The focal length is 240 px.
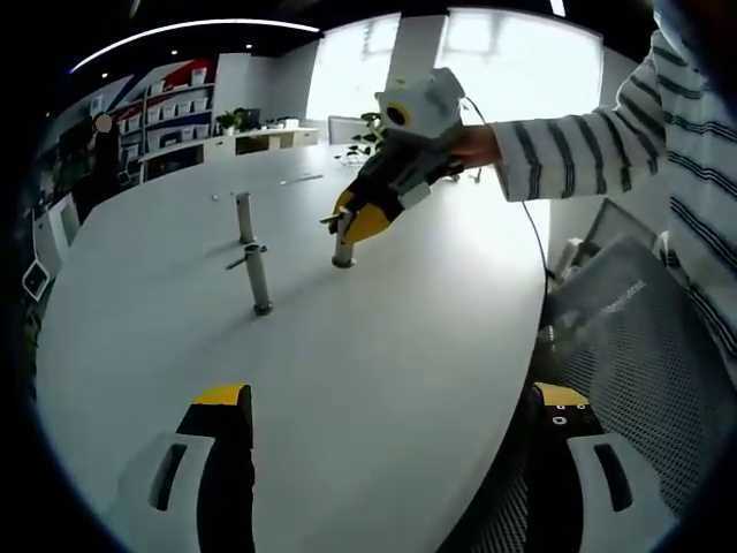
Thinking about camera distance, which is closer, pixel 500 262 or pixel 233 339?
pixel 233 339

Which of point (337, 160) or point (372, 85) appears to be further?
point (372, 85)

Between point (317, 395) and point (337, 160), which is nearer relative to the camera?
point (317, 395)

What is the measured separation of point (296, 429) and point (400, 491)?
3.03 inches

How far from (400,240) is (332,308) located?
17.4cm

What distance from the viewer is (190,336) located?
15.9 centimetres

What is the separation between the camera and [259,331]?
18.5cm

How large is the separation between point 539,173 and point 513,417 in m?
0.26

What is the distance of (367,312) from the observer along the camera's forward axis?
0.23m

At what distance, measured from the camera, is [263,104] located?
3.65 meters

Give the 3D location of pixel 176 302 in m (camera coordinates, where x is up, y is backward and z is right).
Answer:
(-0.021, -0.182, -0.216)

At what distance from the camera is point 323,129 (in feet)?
10.75

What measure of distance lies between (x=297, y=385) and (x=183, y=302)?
0.513 ft

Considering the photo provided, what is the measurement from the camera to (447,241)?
38.5 centimetres

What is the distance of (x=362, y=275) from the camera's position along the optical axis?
27.1 centimetres

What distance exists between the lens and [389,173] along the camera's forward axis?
0.791ft

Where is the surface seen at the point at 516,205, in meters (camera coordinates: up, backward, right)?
(0.274, -0.761, 0.472)
